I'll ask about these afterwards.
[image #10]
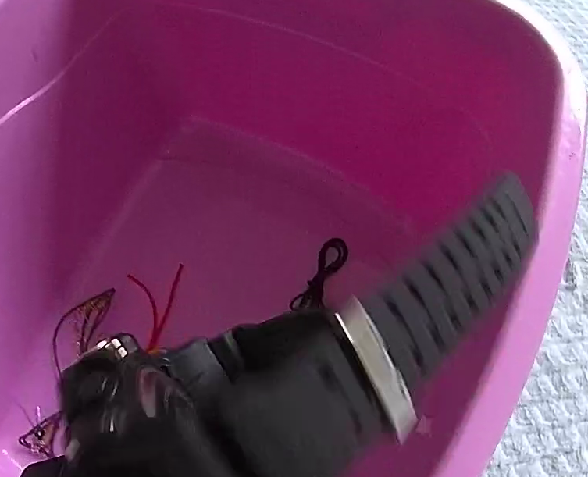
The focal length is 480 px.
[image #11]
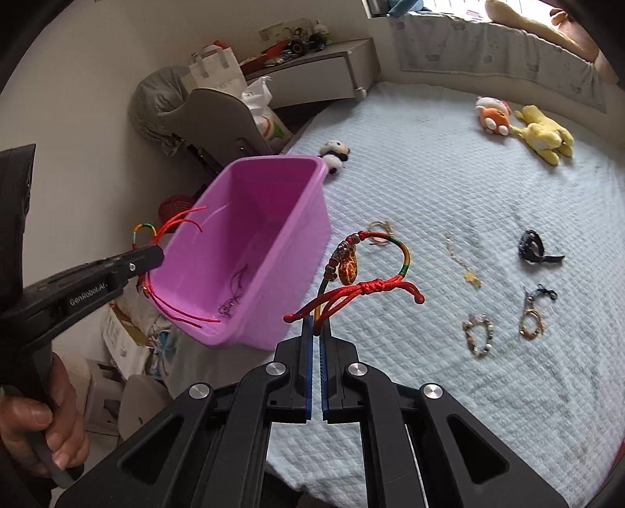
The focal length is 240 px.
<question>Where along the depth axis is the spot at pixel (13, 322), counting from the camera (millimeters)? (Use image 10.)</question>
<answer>269 mm</answer>
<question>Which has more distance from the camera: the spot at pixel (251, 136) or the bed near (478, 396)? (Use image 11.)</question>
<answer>the spot at pixel (251, 136)</answer>
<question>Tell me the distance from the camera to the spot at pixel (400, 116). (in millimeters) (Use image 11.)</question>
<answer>715 mm</answer>
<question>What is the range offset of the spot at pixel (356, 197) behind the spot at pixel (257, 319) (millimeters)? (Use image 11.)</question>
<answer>227 mm</answer>
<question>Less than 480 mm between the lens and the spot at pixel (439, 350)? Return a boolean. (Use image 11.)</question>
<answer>true</answer>
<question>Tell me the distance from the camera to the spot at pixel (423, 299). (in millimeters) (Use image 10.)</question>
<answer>97 mm</answer>
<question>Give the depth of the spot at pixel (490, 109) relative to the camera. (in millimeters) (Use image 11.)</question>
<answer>505 mm</answer>
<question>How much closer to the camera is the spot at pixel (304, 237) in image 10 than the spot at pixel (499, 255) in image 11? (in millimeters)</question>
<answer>58 mm</answer>
